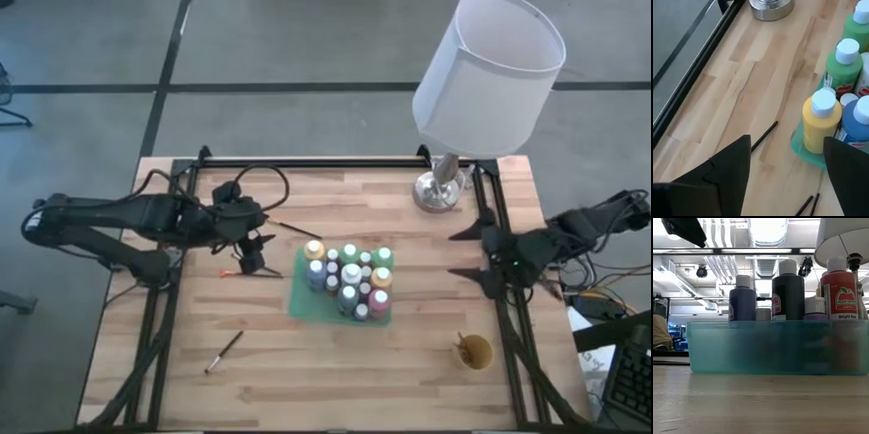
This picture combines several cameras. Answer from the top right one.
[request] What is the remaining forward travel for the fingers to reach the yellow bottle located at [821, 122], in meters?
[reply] 0.125 m
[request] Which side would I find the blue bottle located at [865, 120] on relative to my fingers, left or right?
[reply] right
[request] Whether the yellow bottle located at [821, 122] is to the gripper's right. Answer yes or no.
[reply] yes
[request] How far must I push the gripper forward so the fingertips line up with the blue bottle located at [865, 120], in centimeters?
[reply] 10.1 cm
